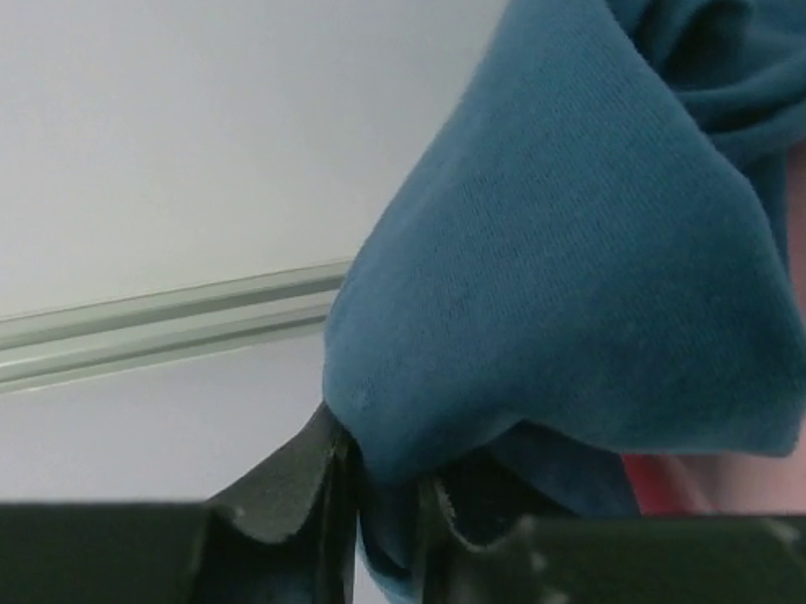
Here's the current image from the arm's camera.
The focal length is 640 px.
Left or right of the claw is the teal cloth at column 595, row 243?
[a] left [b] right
[b]
